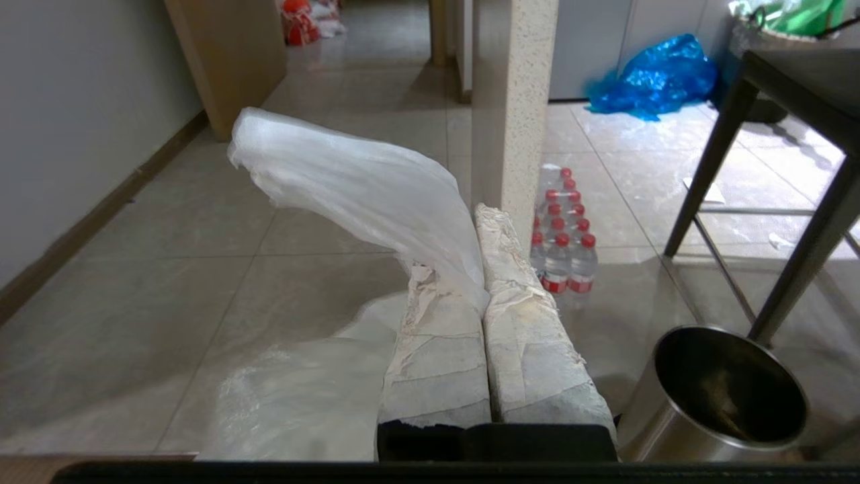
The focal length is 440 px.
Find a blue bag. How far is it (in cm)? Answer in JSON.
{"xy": [648, 76], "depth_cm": 204.6}
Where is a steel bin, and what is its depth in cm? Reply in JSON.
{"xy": [725, 397], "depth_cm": 71.5}
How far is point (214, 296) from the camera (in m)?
1.222
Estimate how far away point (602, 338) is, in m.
1.049
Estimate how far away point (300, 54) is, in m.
3.122
